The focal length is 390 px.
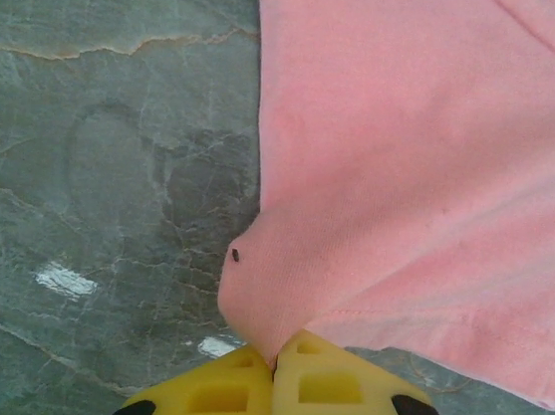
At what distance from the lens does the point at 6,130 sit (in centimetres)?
11.3

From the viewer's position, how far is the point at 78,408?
12.5 cm

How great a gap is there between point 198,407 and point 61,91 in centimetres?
9.9

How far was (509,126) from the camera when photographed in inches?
5.57

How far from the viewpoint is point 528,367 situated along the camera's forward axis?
0.484 feet

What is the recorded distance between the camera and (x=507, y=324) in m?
0.145

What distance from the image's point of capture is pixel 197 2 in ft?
0.394

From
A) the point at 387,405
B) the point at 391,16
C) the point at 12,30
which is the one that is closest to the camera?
the point at 387,405

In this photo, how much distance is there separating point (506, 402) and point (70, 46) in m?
0.201

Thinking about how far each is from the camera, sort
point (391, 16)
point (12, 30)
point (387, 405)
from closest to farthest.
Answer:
point (387, 405), point (12, 30), point (391, 16)

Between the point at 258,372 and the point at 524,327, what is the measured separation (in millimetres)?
121

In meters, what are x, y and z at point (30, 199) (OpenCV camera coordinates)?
(-0.075, -0.002, 0.116)

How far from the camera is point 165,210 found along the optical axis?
0.124 m

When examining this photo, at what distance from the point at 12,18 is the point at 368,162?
11.7cm

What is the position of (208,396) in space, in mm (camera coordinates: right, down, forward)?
(-12, 34, 69)

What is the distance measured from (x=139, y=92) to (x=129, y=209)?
0.037m

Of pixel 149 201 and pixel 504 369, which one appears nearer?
pixel 149 201

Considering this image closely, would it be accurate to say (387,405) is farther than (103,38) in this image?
No

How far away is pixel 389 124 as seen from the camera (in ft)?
0.445

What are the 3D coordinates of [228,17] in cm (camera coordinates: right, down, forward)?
(-1.5, -6.0, 12.2)

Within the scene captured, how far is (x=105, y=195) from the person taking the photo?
120 mm

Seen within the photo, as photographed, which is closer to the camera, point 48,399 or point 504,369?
point 48,399

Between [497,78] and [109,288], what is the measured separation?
5.99 inches
